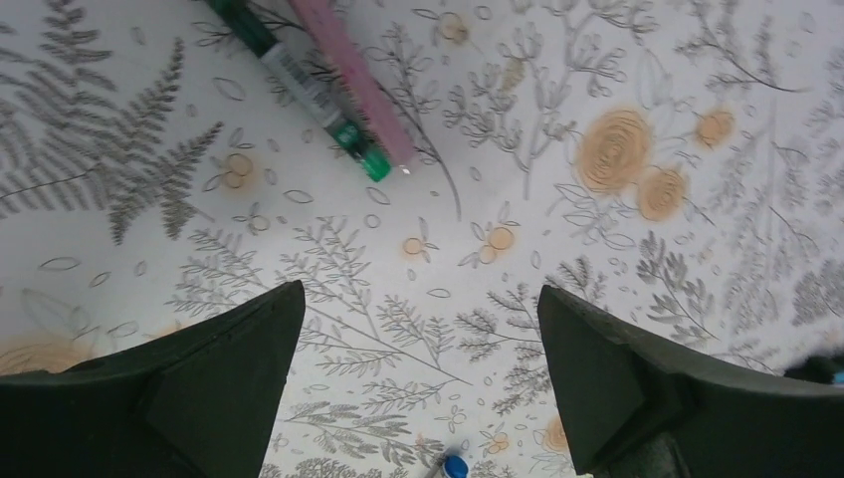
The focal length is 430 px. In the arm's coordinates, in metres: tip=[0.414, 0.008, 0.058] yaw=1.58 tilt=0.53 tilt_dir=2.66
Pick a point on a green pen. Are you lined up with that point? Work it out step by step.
Green pen: at (309, 90)
Where the gripper would land: (391, 246)
Error right in the image ~ -0.029 m
Error up in the image ~ 0.066 m
Image right, in the arm's axes = (cos(yaw), sin(yaw)) = (cos(1.58), sin(1.58)) = (-0.009, 1.000)
Image up, in the arm's axes = (-sin(yaw), cos(yaw)) = (-1.000, -0.009)
Move = error right * image right + error up * image up = -0.029 * (-0.009, 1.000) + 0.066 * (-1.000, -0.009) = (-0.066, -0.030) m
New position = tip + move = (0.414, 0.008) + (-0.066, -0.030) = (0.348, -0.022) m
Length of the move = sqrt((-0.066)**2 + (-0.030)**2) = 0.072 m
Lined up (within 0.02 m)? 0.072 >= 0.02, so no
